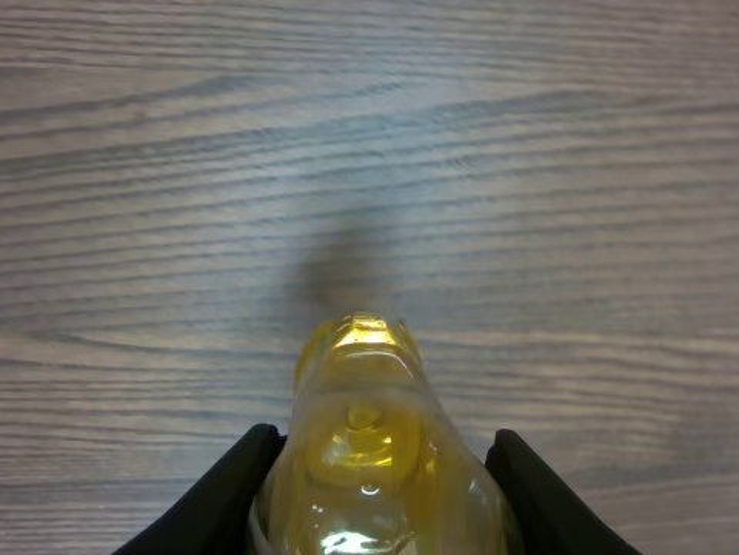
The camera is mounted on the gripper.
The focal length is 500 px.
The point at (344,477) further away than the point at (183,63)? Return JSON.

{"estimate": false}

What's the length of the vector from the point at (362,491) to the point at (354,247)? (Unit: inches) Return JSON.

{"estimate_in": 6.9}

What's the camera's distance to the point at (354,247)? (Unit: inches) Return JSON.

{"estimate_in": 9.5}

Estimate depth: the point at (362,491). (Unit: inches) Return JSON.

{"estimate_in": 2.8}

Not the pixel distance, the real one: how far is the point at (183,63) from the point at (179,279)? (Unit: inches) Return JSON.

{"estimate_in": 3.9}

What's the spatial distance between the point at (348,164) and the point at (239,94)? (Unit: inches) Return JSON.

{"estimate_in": 2.3}

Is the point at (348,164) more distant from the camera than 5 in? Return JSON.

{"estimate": true}

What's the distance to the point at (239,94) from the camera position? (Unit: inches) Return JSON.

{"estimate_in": 9.1}

